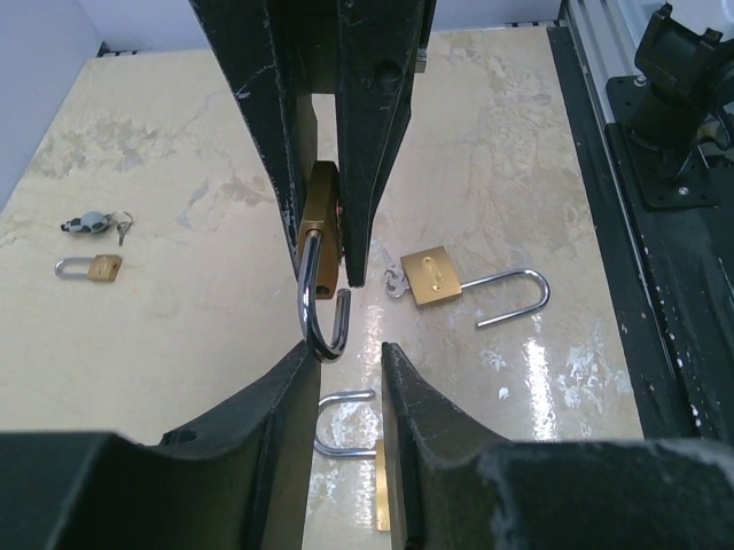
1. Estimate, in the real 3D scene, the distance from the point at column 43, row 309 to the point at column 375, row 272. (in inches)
14.2 inches
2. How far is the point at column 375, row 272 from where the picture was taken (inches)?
18.0 inches
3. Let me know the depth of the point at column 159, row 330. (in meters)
0.449 meters
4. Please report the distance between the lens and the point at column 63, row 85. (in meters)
0.658 meters
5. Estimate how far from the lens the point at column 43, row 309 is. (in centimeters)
47.6 centimeters
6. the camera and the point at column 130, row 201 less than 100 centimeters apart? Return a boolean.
true
